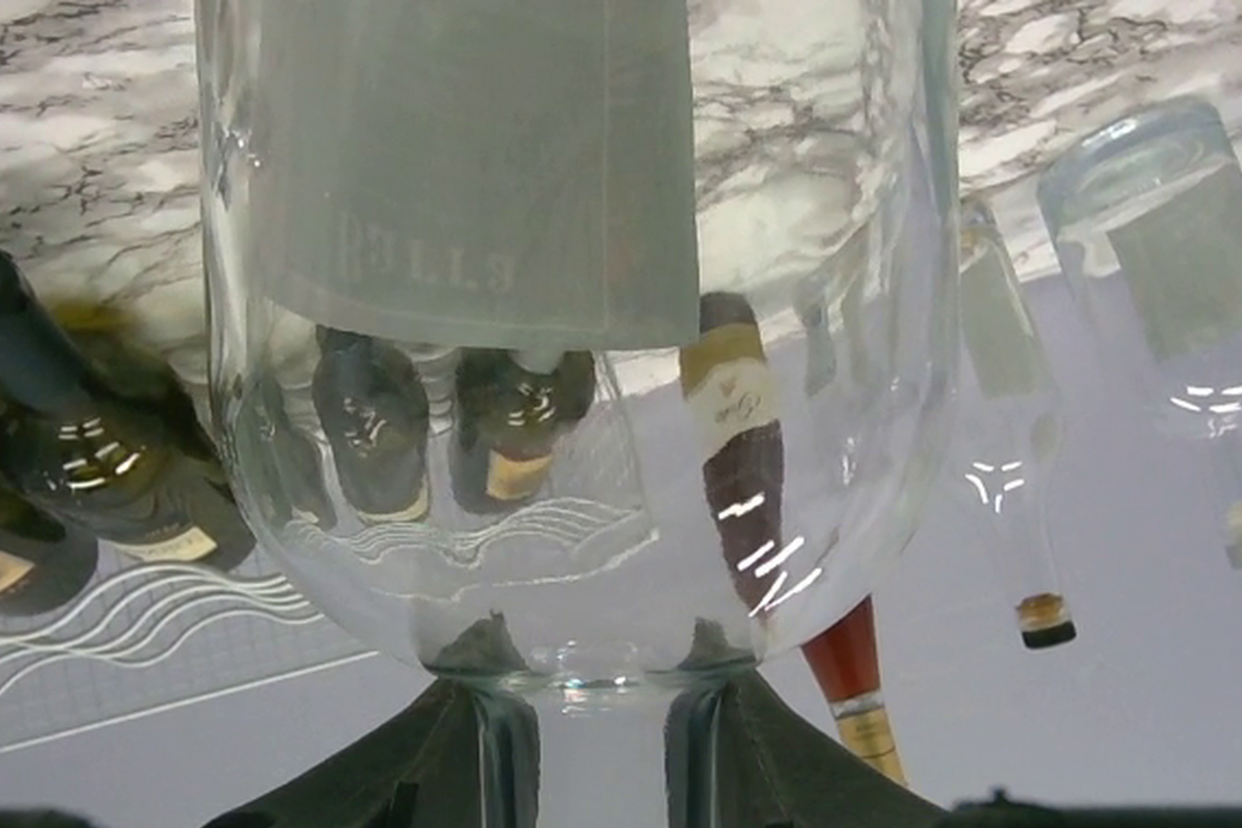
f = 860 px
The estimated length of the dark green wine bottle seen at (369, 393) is 0.8 in.
